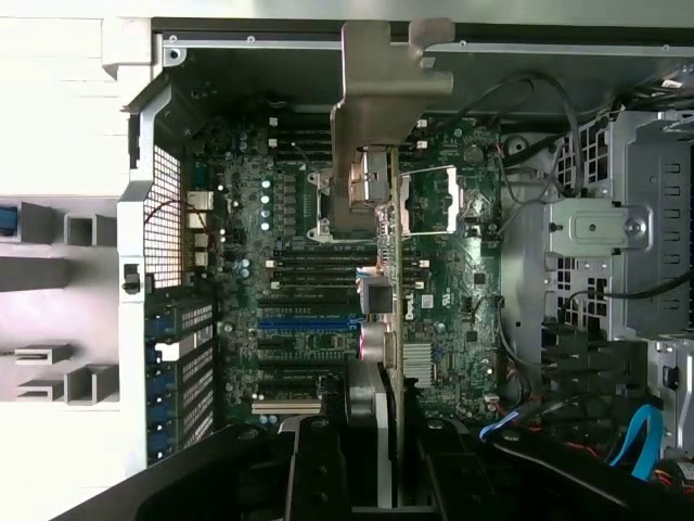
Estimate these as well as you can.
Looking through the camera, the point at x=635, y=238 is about 14.0 inches away.
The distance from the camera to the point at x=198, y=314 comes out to 14.5 inches.
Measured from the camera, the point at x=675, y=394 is 13.4 inches away.
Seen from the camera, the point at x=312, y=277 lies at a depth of 16.6 inches.
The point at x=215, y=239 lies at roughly 16.4 inches from the camera.
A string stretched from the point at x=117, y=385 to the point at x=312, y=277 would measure 8.9 inches.
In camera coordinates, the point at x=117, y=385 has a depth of 16.8 inches.
